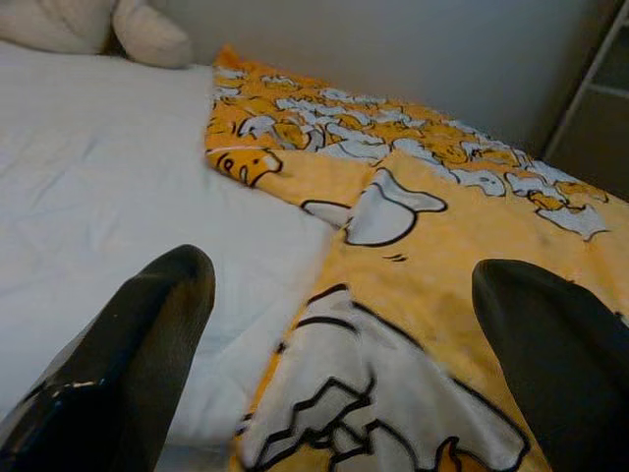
The surface at column 127, row 17 has a depth from the camera of 42.1 in.
The surface at column 504, row 158 has a depth from the camera of 35.4 in.
The surface at column 489, row 167 has a depth from the camera of 31.6 in.
The surface at column 90, row 281 has a depth from the camera of 13.0 in.
The surface at column 600, row 344 has a depth from the camera of 2.5 in.
The surface at column 250, row 457 has a depth from the camera of 11.1 in.
